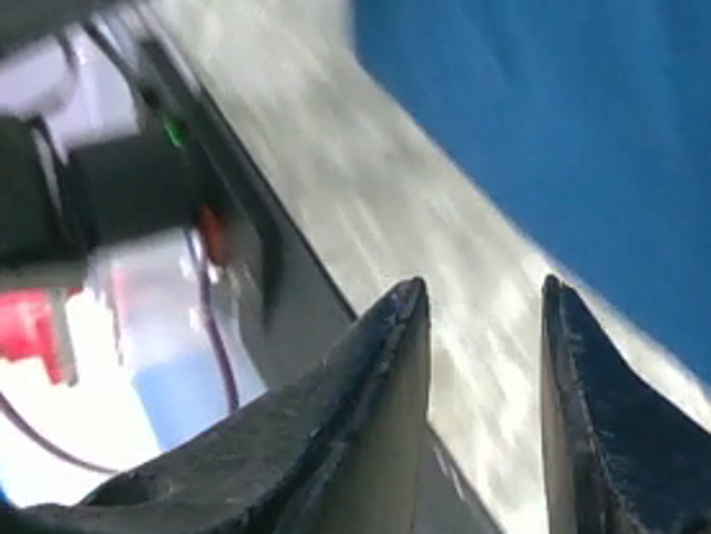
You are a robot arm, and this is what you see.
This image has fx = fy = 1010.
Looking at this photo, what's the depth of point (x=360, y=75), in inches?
Point (x=360, y=75) sits about 13.9 inches away.
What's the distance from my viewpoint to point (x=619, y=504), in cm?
It's roughly 7.0 centimetres from the lens.
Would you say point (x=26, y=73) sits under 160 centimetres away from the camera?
yep
